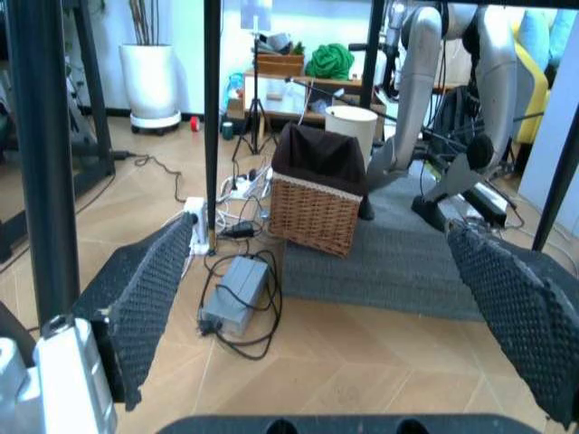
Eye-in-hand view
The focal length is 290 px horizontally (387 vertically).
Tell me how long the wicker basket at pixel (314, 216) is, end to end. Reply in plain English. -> End to end, the wicker basket at pixel (314, 216) spans about 28.4 centimeters.
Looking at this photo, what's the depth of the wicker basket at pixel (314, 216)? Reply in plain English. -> In this image, the depth of the wicker basket at pixel (314, 216) is roughly 98.8 centimeters.
